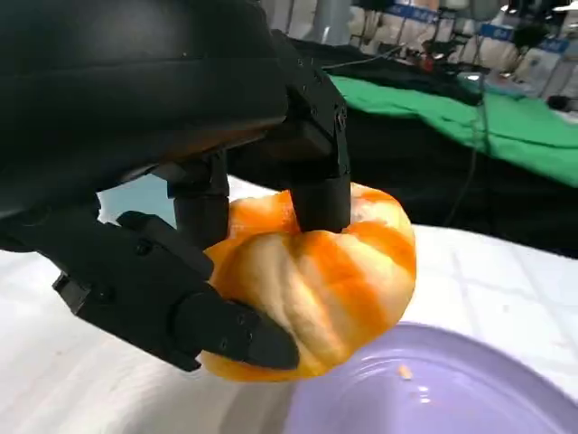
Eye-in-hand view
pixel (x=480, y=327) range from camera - 11.7 in
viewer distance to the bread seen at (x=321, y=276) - 4.9 in
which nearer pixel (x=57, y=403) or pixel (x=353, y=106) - pixel (x=57, y=403)
